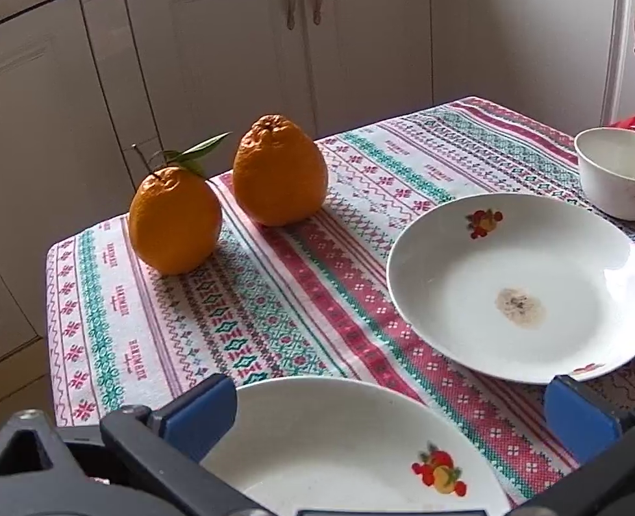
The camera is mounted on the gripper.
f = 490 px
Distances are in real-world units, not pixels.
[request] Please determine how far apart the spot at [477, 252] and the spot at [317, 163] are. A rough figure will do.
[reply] About 15 cm
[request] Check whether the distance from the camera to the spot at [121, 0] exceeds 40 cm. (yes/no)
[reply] Yes
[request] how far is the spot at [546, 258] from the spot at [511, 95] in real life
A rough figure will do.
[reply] About 87 cm
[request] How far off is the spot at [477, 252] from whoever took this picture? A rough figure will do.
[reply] About 35 cm
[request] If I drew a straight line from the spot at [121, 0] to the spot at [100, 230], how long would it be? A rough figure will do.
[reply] About 59 cm
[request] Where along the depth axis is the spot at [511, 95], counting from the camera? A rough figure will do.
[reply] About 105 cm
